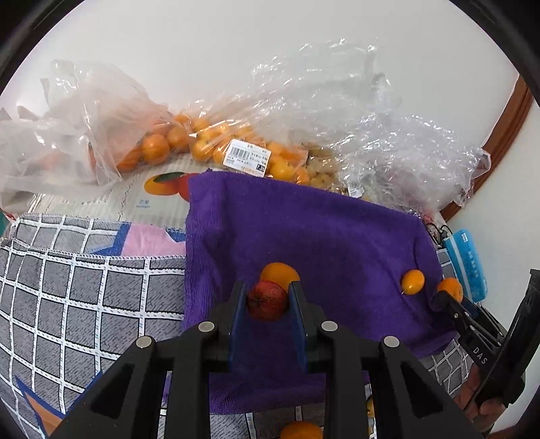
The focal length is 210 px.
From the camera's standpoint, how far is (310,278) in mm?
201

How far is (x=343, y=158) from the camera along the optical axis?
25.8cm

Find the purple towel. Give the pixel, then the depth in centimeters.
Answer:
(304, 230), 23.5 centimeters

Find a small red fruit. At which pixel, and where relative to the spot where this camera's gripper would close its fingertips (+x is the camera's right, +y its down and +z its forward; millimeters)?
[267,301], offset (1, 1, -23)

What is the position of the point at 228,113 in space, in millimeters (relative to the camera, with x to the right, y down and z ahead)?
(-47, -152, 228)

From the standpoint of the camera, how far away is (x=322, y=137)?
0.262m

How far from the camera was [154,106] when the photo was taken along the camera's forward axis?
168 mm

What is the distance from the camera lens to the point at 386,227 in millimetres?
275

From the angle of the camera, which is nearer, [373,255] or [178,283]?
[178,283]

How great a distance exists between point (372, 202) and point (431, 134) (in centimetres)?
13.7

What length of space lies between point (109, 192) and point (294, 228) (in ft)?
0.726

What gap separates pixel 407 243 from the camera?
0.283 metres

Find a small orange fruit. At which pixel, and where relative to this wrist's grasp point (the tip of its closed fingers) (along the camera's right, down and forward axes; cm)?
(279, 274), offset (1.1, -0.3, 3.2)

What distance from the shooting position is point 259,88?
20.4cm

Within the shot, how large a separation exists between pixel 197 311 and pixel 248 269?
0.069m

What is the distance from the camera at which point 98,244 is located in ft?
0.503

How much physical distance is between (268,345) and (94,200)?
0.239 m

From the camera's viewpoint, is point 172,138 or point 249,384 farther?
point 172,138

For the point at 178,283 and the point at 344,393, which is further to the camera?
the point at 178,283

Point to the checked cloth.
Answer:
(84,297)

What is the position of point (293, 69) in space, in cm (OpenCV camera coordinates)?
(3.2, -19.4, 18.5)
